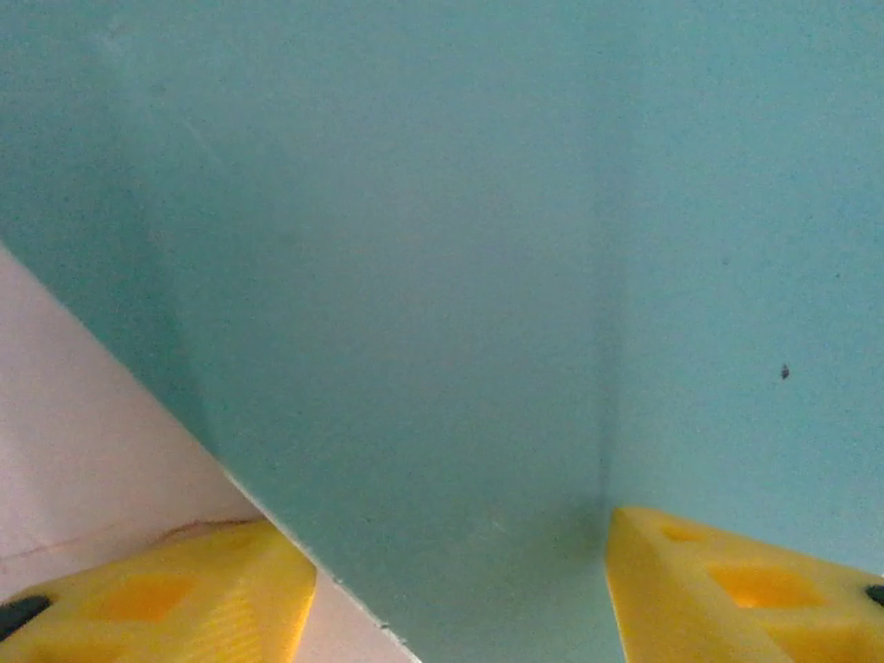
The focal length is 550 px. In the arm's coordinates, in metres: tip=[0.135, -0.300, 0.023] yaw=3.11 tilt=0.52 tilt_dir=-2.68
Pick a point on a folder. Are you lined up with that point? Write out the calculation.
Folder: pixel (456, 276)
Where the gripper would land: (440, 520)
Error right in the image ≈ 0.004 m
Error up in the image ≈ 0.043 m
Image right, in the arm's axes = (cos(yaw), sin(yaw)) = (cos(3.11), sin(3.11)) = (-1.000, 0.032)
Image up, in the arm's axes = (-sin(yaw), cos(yaw)) = (-0.032, -1.000)
Move = error right * image right + error up * image up = 0.004 * (-1.000, 0.032) + 0.043 * (-0.032, -1.000) = (-0.005, -0.043) m
Target = tip + move = (0.135, -0.300) + (-0.005, -0.043) = (0.130, -0.343) m
Distance to move = sqrt((-0.005)^2 + (-0.043)^2) = 0.043 m
Lined up (within 0.02 m)? 0.043 >= 0.02, so no
